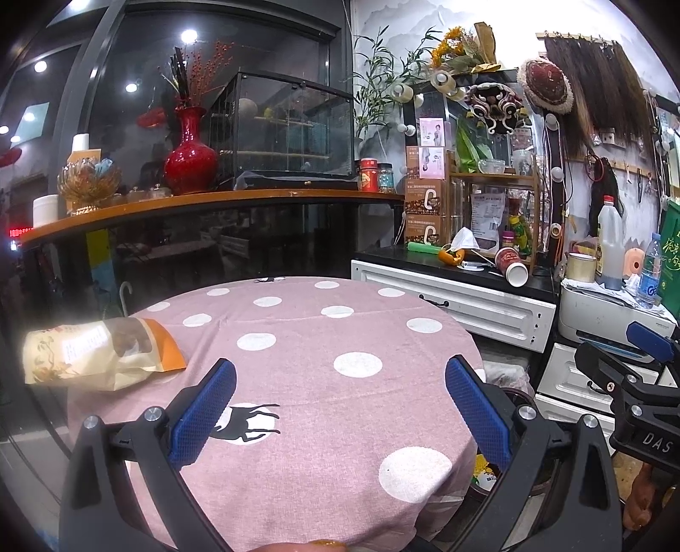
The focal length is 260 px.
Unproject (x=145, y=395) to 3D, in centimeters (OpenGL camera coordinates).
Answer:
(-27.3, -15.5, -26.5)

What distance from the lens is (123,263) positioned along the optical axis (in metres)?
1.276

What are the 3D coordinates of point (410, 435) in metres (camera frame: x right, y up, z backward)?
(0.075, -0.161, -0.239)

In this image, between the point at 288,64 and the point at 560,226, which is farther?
the point at 288,64

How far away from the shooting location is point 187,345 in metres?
0.409

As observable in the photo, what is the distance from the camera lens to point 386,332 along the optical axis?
0.475 meters

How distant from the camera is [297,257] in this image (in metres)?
1.708

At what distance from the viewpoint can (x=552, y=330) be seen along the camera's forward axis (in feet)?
1.824

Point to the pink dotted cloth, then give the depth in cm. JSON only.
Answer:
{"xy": [323, 340], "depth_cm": 45.0}

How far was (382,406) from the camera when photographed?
0.288 meters

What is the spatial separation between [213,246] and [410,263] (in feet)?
5.320

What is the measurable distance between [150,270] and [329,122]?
4.525ft

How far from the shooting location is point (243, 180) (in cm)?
77.0

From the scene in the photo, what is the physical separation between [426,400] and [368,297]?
0.385 meters

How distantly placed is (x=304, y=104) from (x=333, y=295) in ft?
2.920

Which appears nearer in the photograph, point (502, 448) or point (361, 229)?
point (502, 448)

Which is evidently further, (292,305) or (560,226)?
(560,226)

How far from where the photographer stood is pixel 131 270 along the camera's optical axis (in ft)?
4.158
